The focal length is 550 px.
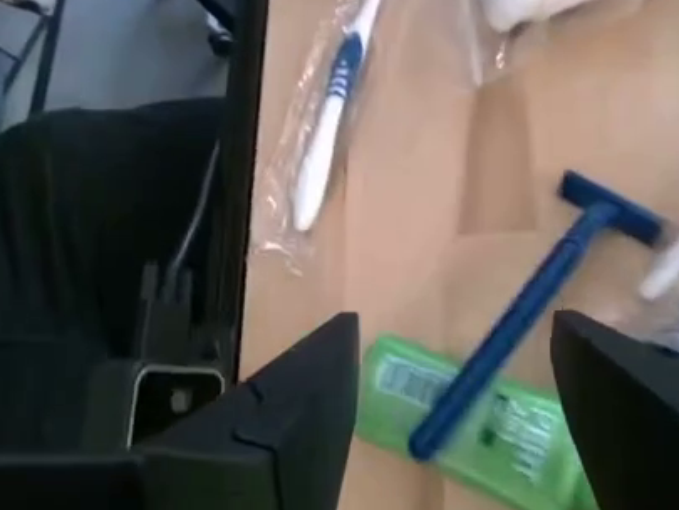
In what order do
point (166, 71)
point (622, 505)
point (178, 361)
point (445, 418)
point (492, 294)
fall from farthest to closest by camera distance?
point (166, 71) > point (178, 361) > point (492, 294) > point (445, 418) > point (622, 505)

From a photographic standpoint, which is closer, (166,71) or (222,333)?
(222,333)

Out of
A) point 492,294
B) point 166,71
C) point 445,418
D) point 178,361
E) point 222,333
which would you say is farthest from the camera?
point 166,71

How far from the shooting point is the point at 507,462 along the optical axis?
0.158 meters

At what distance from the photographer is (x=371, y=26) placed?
24.2cm

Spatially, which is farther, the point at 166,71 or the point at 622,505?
the point at 166,71

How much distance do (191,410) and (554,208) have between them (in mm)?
153

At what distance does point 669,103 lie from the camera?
0.174 m

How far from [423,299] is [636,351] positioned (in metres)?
0.125

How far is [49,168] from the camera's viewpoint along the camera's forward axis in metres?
0.573

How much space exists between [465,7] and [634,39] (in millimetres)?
71

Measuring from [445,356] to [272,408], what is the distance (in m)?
0.135

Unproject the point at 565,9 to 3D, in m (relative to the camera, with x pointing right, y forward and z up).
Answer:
(0.088, 0.199, 0.096)

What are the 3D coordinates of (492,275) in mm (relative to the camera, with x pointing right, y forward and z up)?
(55, 193, -8)

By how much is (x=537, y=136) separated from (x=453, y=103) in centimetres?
3.8

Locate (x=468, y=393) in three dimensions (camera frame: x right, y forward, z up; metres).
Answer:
(0.040, 0.168, -0.043)

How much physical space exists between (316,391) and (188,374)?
0.154 m

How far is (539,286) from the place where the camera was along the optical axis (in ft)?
0.577

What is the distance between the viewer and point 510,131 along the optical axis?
20.1 centimetres

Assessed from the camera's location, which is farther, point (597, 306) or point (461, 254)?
point (461, 254)

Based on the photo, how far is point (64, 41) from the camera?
5.940 ft

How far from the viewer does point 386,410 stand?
0.179m

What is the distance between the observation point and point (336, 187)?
234 mm
